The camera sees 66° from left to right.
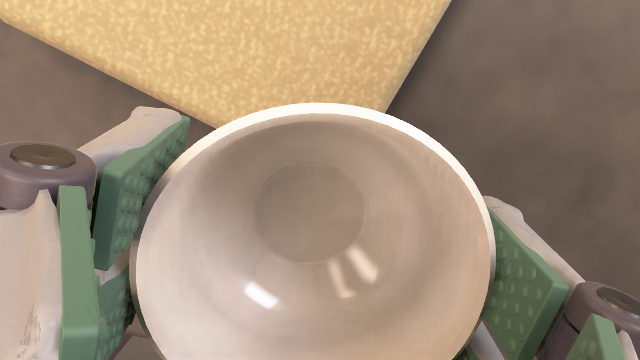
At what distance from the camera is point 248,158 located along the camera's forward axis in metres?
0.130

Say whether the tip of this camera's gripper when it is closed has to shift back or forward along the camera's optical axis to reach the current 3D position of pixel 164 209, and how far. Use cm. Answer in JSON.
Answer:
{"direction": "back", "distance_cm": 2.5}

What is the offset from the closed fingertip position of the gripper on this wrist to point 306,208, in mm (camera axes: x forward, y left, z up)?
(15, 2, 12)

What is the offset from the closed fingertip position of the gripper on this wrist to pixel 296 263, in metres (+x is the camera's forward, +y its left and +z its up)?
(0.021, 0.005, -0.004)

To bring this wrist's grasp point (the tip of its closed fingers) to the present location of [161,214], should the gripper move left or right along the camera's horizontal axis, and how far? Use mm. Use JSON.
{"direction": "left", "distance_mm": 30}

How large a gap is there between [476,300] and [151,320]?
0.073 meters

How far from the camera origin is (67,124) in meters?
0.249

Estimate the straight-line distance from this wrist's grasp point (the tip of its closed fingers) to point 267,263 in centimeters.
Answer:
2.3

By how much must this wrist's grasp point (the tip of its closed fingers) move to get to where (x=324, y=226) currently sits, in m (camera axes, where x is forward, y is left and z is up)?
(0.017, -0.004, 0.007)

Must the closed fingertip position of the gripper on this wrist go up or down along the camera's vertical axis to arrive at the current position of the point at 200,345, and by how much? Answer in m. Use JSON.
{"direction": "down", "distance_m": 0.020}

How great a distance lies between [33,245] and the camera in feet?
0.201

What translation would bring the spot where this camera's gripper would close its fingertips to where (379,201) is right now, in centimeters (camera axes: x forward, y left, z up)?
(1.3, -1.9, 1.5)

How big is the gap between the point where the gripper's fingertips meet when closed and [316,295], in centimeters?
2.4

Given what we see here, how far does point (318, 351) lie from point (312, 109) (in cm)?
7.4

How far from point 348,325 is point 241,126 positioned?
0.074 meters

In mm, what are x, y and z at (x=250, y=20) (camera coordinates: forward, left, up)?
(215, 30, 69)

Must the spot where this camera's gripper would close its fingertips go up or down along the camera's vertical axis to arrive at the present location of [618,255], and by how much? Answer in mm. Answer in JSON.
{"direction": "down", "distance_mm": 22}

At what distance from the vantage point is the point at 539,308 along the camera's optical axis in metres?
0.096

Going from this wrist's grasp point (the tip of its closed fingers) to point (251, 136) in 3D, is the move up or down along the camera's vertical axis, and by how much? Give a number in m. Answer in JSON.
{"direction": "up", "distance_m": 0.031}

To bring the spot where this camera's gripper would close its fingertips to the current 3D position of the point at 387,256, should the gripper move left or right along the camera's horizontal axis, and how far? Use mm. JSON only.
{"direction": "right", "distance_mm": 22}
